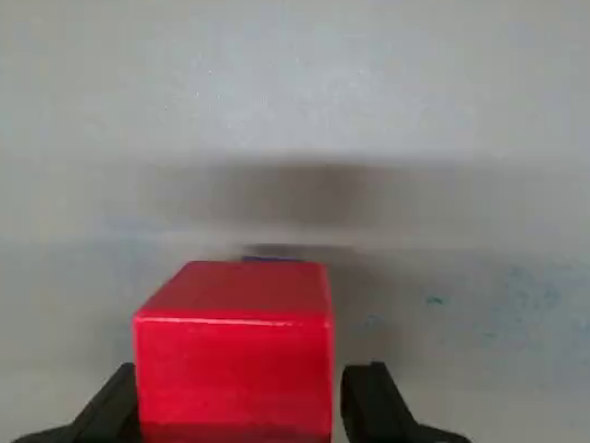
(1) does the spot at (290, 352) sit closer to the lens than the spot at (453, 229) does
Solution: yep
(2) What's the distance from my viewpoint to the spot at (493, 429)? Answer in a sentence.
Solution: That's 8.6 in.
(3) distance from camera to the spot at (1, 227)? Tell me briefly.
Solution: Somewhere near 8.3 in.
